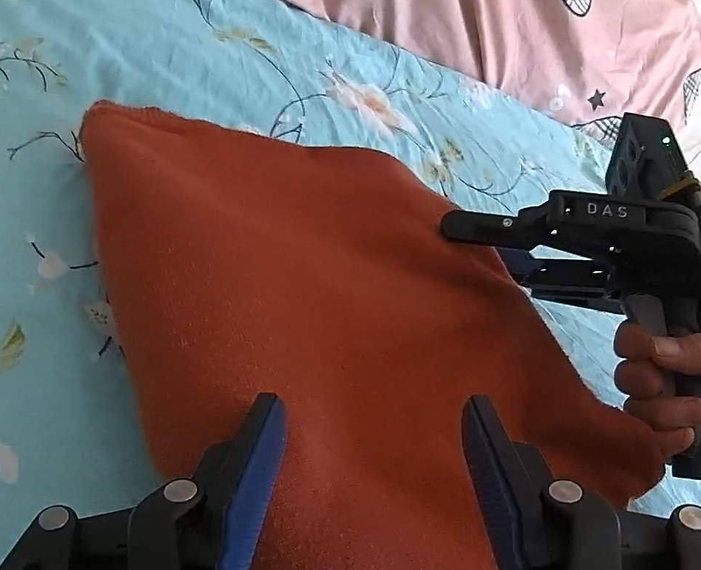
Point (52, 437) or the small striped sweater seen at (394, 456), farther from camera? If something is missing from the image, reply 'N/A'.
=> N/A
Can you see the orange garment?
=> Yes
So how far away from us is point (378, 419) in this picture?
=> Roughly 183 mm
